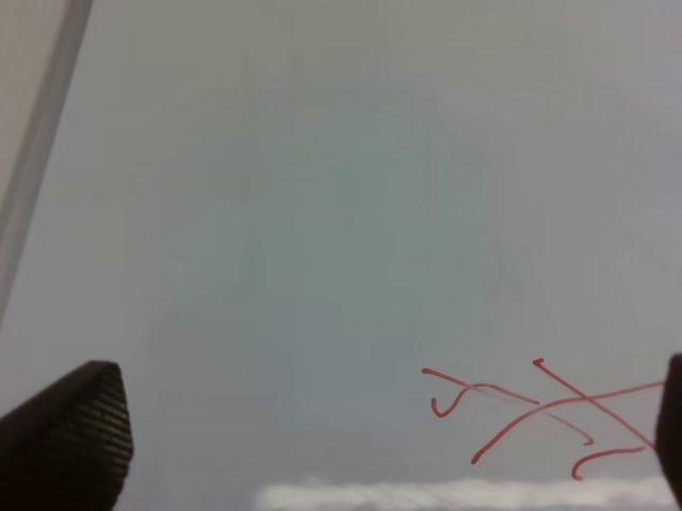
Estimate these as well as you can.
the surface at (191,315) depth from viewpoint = 38 centimetres.
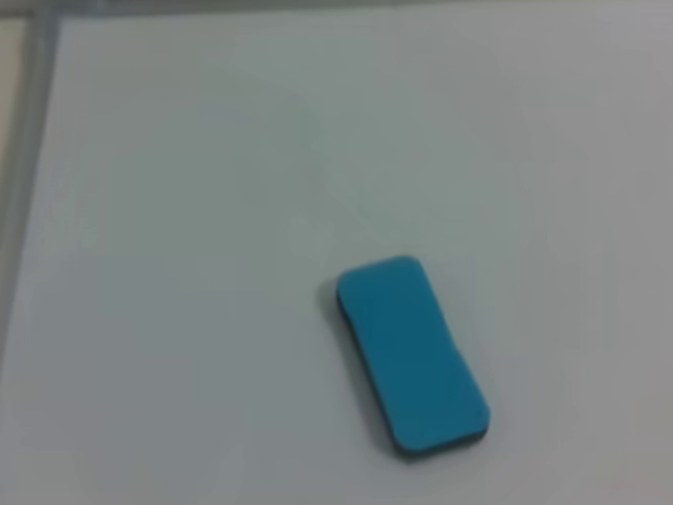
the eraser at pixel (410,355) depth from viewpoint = 49 centimetres.
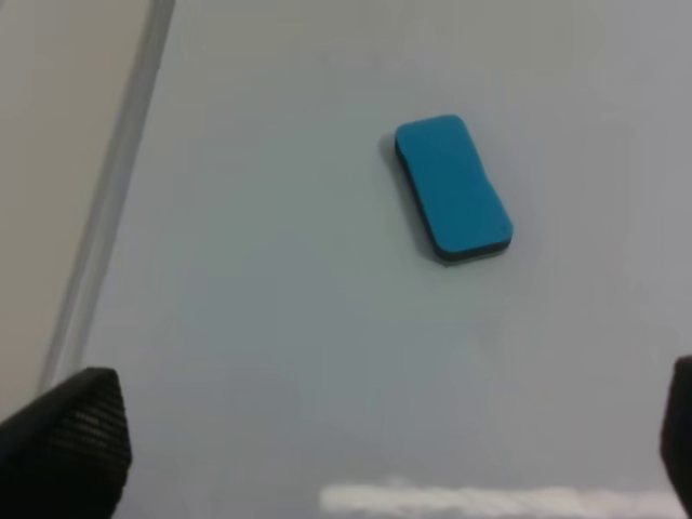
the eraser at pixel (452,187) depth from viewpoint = 43 centimetres.
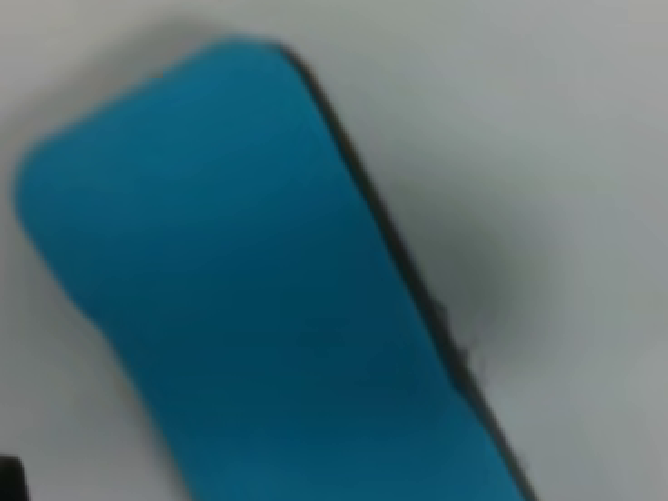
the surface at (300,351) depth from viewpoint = 16 centimetres.
